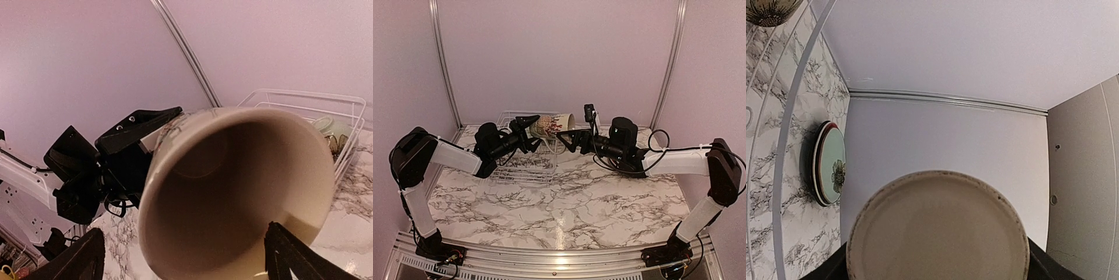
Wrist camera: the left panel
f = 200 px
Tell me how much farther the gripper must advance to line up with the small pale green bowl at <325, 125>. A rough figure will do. 217 mm
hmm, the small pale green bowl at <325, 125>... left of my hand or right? right
